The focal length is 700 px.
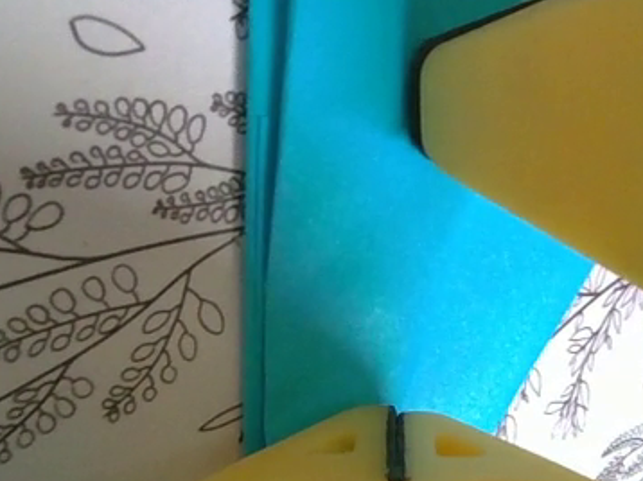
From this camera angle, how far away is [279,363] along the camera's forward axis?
0.089 metres

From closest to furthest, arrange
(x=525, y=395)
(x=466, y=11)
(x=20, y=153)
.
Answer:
1. (x=20, y=153)
2. (x=466, y=11)
3. (x=525, y=395)

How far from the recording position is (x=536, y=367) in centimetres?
12.3

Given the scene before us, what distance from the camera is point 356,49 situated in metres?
0.083

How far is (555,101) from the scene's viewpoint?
69 mm

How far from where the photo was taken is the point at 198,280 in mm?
81

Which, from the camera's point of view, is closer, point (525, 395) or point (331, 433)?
point (331, 433)

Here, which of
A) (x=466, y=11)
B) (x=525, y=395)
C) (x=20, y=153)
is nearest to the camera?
(x=20, y=153)

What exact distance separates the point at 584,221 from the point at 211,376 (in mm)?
46

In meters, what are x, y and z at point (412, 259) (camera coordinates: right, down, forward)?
(0.013, 0.002, 0.096)

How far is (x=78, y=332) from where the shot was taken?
2.93 inches

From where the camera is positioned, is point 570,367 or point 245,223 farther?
point 570,367

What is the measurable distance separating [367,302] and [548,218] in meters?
0.029

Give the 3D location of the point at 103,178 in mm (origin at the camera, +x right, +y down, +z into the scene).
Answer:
(-22, -6, 72)

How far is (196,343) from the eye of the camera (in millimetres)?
83

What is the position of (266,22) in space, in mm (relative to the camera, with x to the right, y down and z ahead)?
(-6, -24, 77)

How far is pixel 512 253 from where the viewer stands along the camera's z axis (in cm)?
10.8

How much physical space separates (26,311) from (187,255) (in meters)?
0.017

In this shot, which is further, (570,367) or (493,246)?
(570,367)

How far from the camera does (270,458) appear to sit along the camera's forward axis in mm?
80

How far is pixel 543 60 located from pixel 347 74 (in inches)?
0.95

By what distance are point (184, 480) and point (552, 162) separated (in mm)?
56

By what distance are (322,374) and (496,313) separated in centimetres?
3.3
